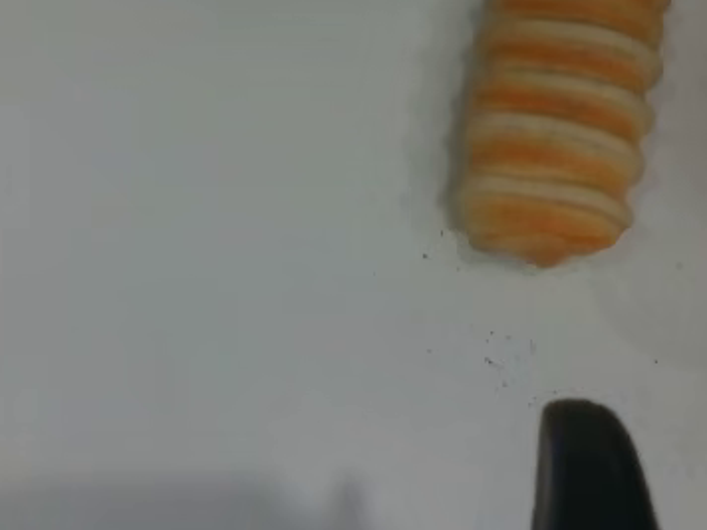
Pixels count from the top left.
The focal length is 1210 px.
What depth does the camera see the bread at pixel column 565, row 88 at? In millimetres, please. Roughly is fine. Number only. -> 401
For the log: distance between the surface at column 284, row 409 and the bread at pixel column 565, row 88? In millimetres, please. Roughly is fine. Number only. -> 142
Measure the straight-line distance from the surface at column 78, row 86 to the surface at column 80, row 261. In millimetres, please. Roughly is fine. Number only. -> 62
